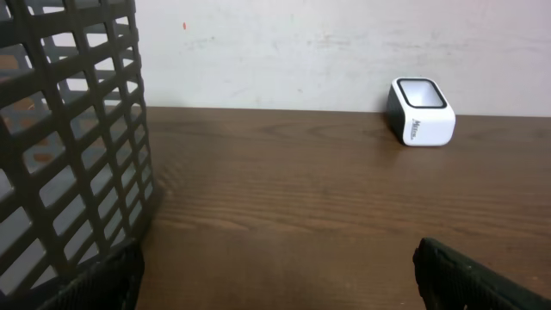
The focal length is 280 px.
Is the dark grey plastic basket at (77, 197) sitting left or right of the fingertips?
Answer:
Left
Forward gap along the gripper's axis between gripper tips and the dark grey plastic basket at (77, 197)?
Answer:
9 centimeters
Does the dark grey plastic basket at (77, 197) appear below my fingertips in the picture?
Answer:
No
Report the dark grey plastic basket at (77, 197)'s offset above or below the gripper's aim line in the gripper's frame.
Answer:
Down 4 centimeters
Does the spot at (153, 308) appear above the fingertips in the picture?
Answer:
No
